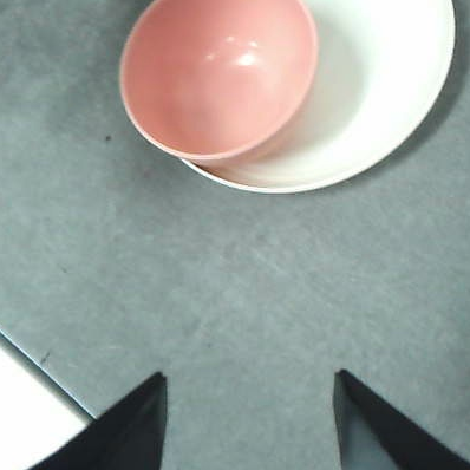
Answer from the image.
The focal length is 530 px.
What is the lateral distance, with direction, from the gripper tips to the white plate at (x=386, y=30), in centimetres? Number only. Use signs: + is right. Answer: +8.8
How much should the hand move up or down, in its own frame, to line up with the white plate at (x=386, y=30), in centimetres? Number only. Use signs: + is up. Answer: +8.7
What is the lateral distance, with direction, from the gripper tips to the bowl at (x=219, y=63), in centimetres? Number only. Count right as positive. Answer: -2.0
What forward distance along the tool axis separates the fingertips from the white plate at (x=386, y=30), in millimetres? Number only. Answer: 267
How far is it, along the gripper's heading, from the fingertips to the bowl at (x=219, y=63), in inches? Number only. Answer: 11.1
